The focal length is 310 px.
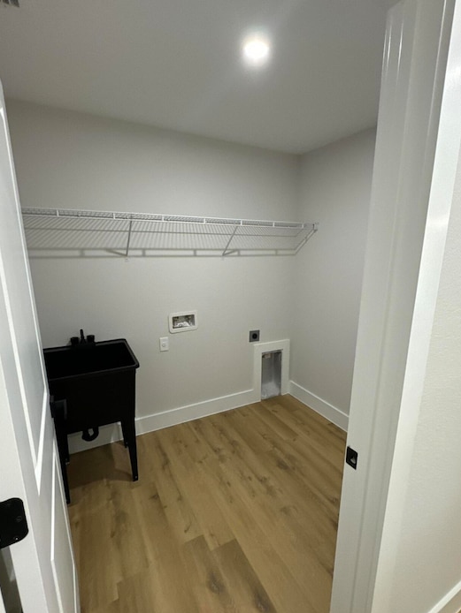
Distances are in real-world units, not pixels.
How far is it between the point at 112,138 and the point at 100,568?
7.90ft

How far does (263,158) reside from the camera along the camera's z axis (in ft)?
8.51

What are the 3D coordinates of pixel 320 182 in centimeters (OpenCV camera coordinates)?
(75, -101, 256)

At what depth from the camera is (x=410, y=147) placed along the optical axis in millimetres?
627

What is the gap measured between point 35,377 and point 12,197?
0.61 m

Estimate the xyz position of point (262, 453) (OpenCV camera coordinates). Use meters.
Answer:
(0.24, 1.09, 2.22)

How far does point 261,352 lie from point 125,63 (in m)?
2.23

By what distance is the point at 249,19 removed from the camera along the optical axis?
3.72 ft

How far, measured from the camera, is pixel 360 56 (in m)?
1.30

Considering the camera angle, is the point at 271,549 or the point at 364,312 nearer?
the point at 364,312

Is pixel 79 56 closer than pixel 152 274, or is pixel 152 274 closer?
pixel 79 56

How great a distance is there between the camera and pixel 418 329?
670mm

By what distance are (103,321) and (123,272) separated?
368 mm

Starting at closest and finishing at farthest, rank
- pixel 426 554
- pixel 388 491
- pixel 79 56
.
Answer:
pixel 388 491 < pixel 426 554 < pixel 79 56

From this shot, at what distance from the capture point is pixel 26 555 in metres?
0.54

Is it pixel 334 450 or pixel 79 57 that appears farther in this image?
pixel 334 450

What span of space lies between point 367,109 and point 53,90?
1.70 meters

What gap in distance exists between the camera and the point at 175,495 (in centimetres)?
187

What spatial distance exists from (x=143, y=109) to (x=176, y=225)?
72cm

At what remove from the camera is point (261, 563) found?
1429 mm

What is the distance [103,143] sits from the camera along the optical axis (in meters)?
2.07

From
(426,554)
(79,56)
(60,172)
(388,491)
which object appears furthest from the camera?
(60,172)

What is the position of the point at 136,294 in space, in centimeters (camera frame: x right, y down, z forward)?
(-67, -8, 231)
